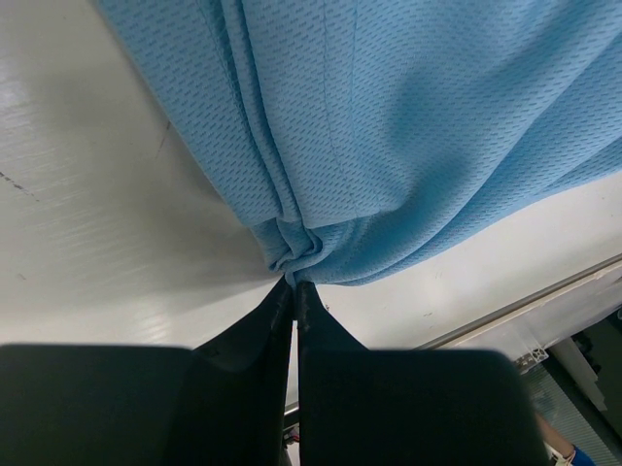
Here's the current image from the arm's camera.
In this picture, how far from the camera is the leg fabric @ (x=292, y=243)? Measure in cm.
13.1 cm
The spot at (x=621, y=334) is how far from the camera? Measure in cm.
303.6 cm
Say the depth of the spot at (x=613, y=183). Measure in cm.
23.5 cm
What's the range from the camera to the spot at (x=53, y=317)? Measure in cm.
11.9 cm
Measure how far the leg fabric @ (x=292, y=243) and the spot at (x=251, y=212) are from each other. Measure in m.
0.024 m
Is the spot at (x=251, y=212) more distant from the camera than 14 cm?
no
